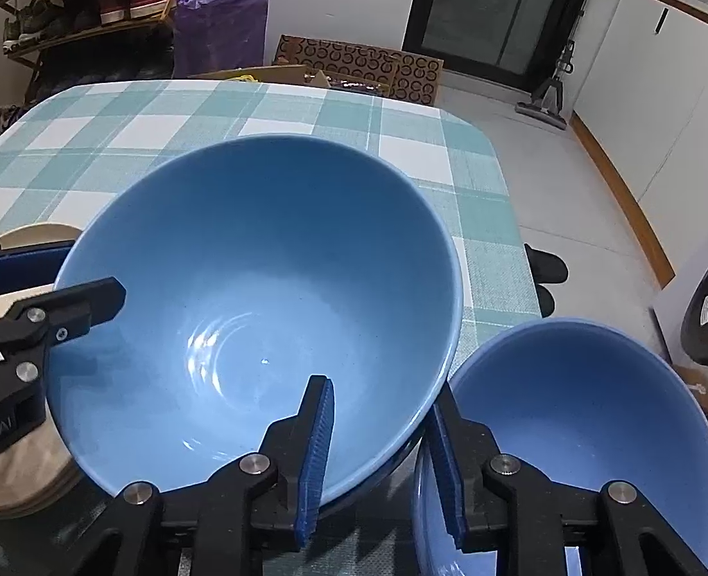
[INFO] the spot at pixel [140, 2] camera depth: 70 cm
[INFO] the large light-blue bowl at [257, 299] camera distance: 21 cm
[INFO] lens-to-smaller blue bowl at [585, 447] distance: 19 cm
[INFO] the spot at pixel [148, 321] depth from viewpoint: 18 cm
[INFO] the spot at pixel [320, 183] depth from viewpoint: 19 cm
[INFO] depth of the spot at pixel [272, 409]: 19 cm
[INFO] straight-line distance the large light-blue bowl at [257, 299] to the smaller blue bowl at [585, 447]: 21 cm
